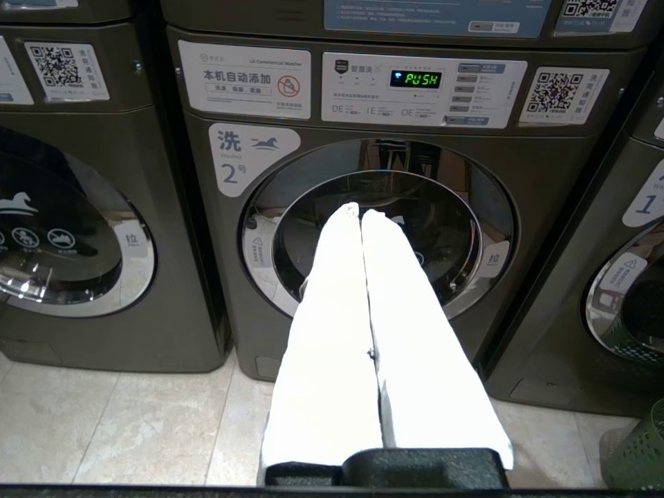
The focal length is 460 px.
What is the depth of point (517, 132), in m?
0.691
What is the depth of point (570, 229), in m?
0.856
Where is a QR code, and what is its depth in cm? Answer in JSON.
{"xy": [55, 57], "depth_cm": 65.3}
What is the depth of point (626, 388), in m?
1.146
